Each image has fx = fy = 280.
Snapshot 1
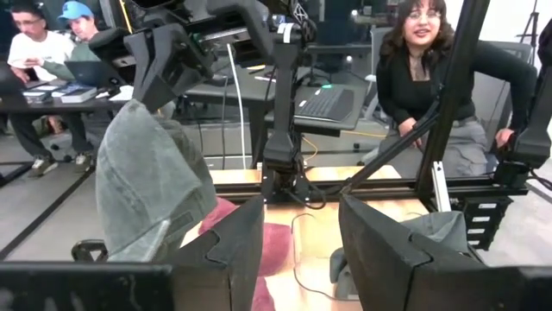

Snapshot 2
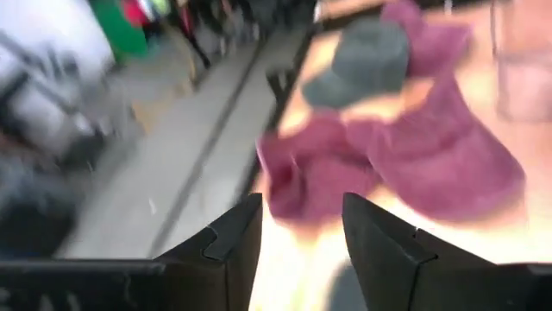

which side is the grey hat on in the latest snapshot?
Right.
